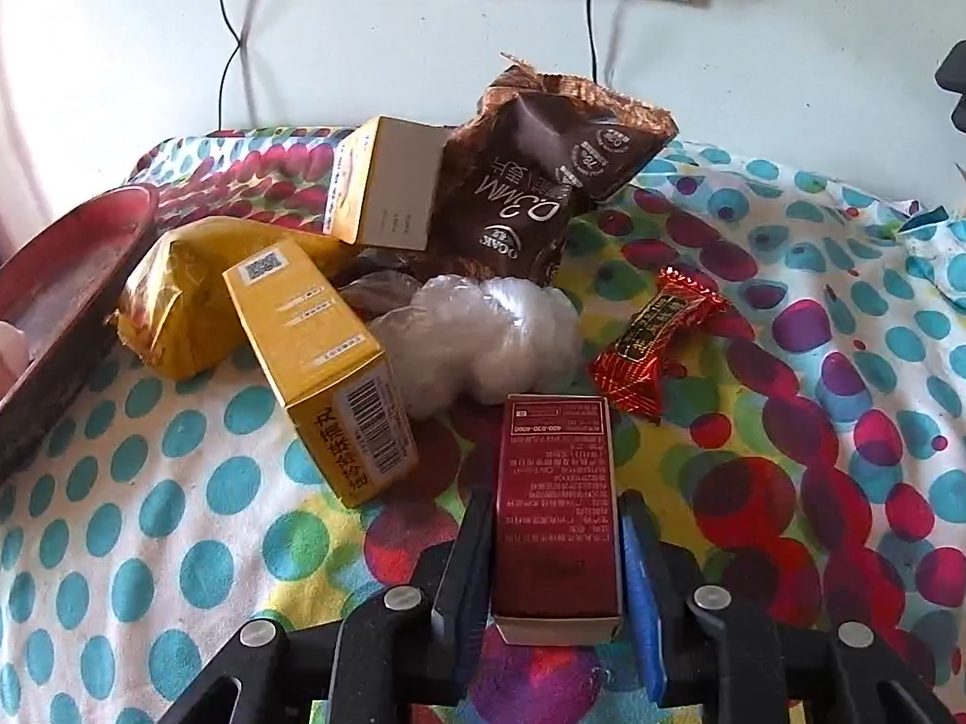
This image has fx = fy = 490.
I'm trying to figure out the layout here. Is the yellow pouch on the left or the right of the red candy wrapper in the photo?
Left
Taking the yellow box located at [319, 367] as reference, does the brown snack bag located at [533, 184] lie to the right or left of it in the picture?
Right
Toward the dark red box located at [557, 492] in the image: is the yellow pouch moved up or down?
Down
